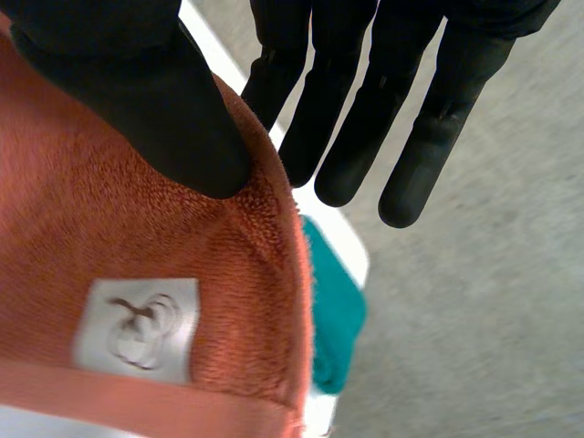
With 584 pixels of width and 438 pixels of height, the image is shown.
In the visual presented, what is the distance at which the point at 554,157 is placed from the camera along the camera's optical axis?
61.1 cm

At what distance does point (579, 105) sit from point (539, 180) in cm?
13.1

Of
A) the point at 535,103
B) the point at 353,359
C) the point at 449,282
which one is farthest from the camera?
the point at 353,359

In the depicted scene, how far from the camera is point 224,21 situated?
70.1 centimetres

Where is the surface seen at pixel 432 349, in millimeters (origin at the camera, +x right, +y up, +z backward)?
(335, -309, -832)

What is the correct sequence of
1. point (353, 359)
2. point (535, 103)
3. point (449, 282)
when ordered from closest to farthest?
point (535, 103), point (449, 282), point (353, 359)

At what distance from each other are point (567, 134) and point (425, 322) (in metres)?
0.462

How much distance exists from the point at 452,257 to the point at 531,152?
0.243 meters

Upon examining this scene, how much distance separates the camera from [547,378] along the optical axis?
2.517 ft

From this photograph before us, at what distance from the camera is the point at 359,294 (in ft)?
1.725

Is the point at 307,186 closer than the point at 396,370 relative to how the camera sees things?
Yes

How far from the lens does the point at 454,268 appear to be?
742 mm

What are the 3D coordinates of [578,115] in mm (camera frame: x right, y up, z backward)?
(471, 164, -579)

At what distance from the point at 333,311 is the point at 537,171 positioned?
481 millimetres

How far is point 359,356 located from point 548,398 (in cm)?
41.4

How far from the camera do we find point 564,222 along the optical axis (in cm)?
64.4

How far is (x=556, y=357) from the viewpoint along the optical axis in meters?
0.744

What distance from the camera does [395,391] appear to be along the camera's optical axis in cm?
91.7

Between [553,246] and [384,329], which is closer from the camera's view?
[553,246]

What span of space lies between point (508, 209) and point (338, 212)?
1.055 feet

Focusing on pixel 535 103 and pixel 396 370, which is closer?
pixel 535 103

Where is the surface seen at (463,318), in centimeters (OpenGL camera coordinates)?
(37.9, -22.2, -77.8)

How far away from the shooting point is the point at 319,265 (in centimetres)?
47.6
